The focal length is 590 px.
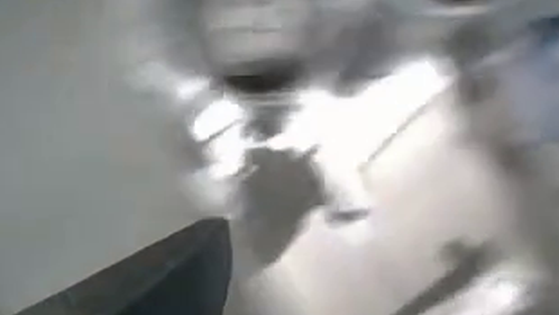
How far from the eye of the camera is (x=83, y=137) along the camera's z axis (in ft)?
1.150

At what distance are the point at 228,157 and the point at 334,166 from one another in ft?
0.205

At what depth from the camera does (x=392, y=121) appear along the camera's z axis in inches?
13.76

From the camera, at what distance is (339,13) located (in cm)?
35.0

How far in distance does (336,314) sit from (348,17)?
17.9 centimetres

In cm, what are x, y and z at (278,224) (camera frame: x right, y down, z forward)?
(0.1, 3.9, 35.0)

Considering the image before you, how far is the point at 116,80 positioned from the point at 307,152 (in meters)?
0.116

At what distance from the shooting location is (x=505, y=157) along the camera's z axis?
34.9 cm

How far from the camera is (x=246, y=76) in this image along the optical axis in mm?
350

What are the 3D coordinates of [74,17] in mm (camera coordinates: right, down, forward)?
(-114, -80, 351)

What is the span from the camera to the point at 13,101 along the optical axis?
35.1 cm

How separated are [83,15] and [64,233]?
4.87 inches

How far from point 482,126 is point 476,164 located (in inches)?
0.94

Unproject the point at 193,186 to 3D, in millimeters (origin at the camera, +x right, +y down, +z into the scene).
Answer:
(-48, 16, 350)

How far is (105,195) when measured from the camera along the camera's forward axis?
35.0 centimetres

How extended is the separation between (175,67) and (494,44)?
0.194m

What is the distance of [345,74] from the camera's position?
1.147 ft

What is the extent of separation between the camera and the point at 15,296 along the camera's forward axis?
351 millimetres
